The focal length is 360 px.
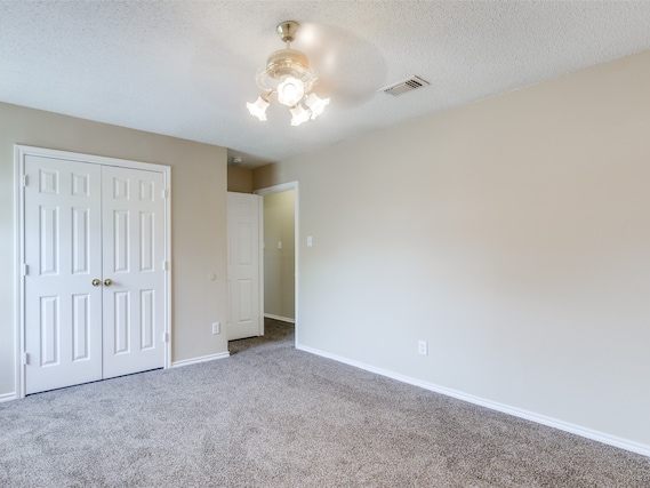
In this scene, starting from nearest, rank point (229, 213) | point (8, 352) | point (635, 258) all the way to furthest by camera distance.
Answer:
point (635, 258)
point (8, 352)
point (229, 213)

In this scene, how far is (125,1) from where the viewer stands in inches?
68.0

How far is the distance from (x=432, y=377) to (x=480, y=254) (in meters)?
1.18

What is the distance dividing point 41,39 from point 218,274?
2656 mm

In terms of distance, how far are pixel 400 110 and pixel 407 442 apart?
2576mm

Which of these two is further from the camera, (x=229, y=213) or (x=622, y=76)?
(x=229, y=213)

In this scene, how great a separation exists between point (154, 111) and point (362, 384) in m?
3.07

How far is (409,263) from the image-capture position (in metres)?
3.39

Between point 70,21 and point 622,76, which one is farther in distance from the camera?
point 622,76

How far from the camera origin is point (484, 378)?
2880mm

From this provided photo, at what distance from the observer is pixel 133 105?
2.98m

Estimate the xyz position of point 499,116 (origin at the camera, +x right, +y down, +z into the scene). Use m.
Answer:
(1.37, -1.00, 2.83)

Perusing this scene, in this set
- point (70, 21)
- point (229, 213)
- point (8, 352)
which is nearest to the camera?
point (70, 21)

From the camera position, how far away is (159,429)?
2.48m

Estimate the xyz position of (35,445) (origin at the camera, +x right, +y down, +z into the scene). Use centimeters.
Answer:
(-184, 128, 226)

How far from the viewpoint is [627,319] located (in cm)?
226

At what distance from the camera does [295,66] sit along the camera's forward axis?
2.02 m

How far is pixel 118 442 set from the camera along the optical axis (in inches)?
90.3

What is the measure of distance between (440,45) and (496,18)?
1.06ft

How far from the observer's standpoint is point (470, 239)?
2983mm

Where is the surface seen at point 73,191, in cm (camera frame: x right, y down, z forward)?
(-229, -48, 323)

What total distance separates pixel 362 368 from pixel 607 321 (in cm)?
217
